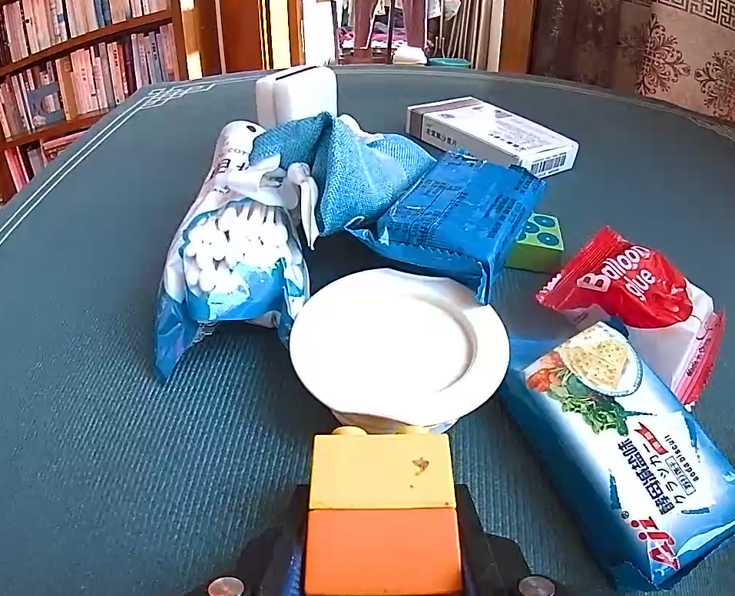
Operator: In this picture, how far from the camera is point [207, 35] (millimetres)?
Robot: 1144 mm
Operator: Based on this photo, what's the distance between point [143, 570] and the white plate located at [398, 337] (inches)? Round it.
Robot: 4 in
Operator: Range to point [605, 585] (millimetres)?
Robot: 98 mm
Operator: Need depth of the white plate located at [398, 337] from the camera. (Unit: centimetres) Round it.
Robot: 14 cm
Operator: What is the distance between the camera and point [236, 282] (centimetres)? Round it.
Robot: 14 cm
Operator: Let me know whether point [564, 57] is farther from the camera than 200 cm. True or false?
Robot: False
